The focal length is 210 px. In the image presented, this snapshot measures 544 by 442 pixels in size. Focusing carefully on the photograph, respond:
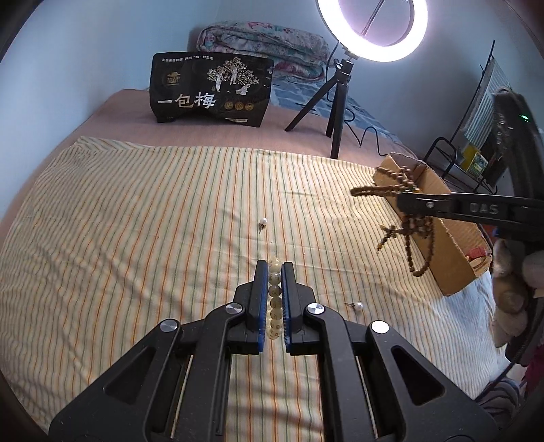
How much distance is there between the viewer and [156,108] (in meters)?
0.310

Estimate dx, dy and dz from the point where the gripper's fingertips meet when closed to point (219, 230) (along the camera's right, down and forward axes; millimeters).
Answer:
(-53, -19, 78)

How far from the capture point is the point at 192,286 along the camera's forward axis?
16.2cm

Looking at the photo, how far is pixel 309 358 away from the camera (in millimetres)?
142

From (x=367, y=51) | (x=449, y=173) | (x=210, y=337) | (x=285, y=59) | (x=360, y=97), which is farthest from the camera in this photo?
(x=449, y=173)

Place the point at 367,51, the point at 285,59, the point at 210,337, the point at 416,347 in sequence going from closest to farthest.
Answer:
the point at 210,337
the point at 416,347
the point at 367,51
the point at 285,59

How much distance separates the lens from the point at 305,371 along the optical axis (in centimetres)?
13.3

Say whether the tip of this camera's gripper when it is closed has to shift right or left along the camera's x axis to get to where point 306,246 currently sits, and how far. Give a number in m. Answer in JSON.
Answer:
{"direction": "right", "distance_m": 0.036}

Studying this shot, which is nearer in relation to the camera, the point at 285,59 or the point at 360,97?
the point at 285,59

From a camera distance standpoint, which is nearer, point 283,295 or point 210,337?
point 210,337

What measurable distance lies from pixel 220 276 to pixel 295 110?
1.714ft

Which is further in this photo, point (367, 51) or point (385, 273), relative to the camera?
point (367, 51)

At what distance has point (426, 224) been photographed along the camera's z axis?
15.4 centimetres

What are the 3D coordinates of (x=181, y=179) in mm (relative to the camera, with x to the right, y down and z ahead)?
(-114, -45, 243)

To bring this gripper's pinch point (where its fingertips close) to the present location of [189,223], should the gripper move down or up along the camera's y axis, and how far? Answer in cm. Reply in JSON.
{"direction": "up", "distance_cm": 2.6}

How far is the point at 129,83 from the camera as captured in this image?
1.407ft

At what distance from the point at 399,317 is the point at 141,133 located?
46.7 centimetres

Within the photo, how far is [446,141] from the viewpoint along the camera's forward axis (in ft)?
4.437

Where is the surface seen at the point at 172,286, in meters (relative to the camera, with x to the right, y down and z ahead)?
(-0.085, 0.060, 0.156)

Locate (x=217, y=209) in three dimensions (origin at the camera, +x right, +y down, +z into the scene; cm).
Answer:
(-6.0, -0.6, 22.4)

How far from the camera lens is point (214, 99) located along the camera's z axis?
33.0 cm

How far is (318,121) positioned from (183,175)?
422mm

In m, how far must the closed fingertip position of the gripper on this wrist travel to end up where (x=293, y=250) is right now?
0.085

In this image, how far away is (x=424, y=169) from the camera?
1.238ft

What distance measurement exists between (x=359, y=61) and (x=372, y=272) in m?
1.749

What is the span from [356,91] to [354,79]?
118 millimetres

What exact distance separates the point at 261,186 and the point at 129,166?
0.188 metres
